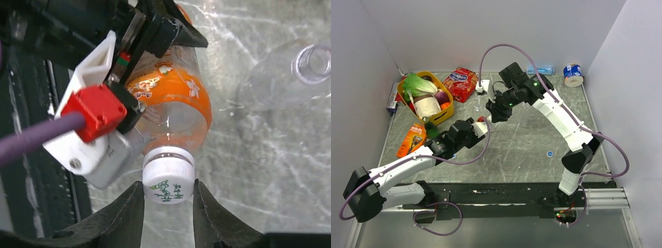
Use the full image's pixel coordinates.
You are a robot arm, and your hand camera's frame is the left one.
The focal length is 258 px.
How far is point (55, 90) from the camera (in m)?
0.426
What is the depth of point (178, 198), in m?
0.148
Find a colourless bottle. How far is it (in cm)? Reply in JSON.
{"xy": [290, 78], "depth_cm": 22.7}
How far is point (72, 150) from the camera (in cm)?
13.3
